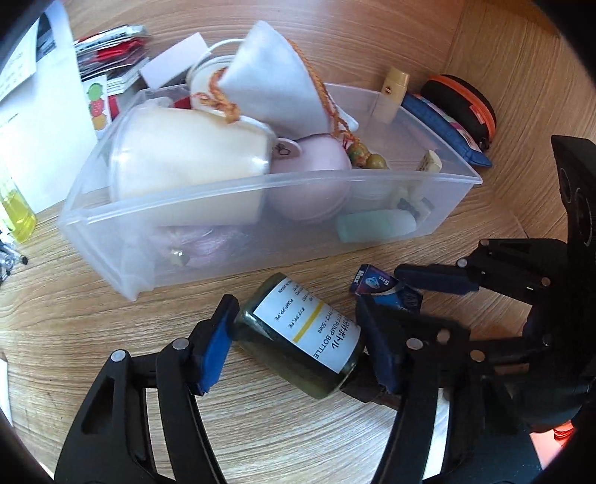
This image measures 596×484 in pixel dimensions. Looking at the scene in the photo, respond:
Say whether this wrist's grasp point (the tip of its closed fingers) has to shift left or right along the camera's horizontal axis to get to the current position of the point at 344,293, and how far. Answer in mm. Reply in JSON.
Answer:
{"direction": "right", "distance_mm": 29}

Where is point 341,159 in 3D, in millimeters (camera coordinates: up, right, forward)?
(48, 26, 129)

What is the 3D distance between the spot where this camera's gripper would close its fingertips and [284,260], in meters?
0.03

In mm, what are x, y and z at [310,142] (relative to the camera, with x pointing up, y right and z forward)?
(57, 7, 125)

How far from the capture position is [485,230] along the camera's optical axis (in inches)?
8.46

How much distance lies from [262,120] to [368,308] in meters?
0.10

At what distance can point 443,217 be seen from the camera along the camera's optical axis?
6.54 inches

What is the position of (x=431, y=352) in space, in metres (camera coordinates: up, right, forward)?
(-0.041, 0.048, 0.065)

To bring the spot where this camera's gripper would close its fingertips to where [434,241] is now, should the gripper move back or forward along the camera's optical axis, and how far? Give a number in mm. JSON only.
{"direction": "forward", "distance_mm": 54}

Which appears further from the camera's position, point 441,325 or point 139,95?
point 139,95

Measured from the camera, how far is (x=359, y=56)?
0.26m

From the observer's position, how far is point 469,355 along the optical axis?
2.37 inches

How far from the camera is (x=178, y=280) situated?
0.402ft

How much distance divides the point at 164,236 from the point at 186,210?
0.02 meters

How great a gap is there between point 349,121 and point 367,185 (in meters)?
0.07

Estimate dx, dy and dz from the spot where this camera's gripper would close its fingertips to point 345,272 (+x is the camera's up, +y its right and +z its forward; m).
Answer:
(0.013, 0.032, 0.021)

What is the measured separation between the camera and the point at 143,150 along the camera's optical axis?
0.219ft

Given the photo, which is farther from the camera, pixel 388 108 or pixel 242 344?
pixel 388 108

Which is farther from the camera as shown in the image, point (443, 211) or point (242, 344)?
point (443, 211)

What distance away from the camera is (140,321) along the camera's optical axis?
0.11 metres

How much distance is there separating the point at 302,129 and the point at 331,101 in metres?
0.02

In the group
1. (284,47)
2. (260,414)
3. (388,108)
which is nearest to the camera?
(284,47)

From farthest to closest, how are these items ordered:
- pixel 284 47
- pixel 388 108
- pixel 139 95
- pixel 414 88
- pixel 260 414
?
1. pixel 414 88
2. pixel 388 108
3. pixel 139 95
4. pixel 260 414
5. pixel 284 47

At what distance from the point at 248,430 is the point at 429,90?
1.610 feet

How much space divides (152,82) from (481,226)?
1.314ft

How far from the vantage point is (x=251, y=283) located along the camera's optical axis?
0.14m

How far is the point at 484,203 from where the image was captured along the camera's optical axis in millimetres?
254
